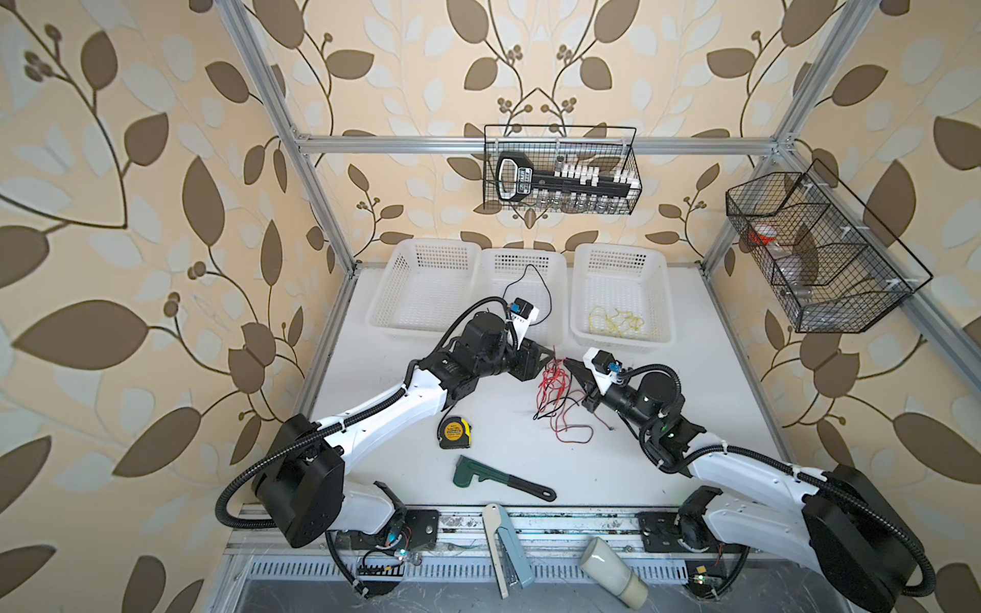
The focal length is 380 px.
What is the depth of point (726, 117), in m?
0.89
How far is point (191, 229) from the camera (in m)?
0.66
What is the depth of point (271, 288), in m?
0.87
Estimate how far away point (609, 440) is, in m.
0.87
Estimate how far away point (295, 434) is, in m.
0.44
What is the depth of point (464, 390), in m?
0.60
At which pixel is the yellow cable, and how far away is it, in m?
(623, 324), 1.058 m
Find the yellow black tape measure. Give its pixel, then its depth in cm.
(456, 432), 85.2 cm
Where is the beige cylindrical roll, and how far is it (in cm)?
(597, 561), 67.2 cm
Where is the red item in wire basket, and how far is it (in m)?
(765, 239), 0.824 m
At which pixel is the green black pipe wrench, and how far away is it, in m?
(467, 468), 0.819 m
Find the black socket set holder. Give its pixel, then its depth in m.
(517, 177), 0.853 m
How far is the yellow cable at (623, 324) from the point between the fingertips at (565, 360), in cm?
35.9
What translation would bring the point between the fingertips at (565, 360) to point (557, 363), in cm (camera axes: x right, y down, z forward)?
-1.7, 0.8, 0.2
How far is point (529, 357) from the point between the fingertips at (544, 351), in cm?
11.1
